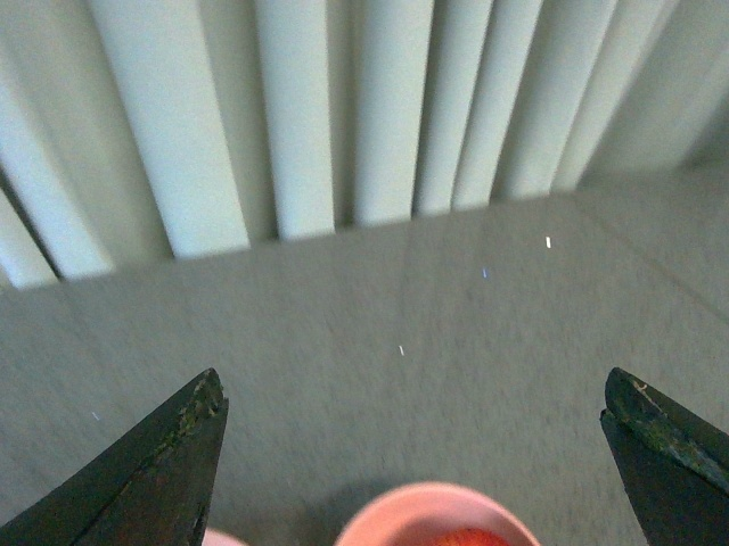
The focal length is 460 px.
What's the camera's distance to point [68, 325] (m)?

0.453 m

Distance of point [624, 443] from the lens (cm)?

8.9 cm

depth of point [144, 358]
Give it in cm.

42.6 cm

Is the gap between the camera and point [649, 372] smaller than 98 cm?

yes

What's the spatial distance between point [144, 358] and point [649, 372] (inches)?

19.0 in

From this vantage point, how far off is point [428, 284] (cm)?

52.5 cm

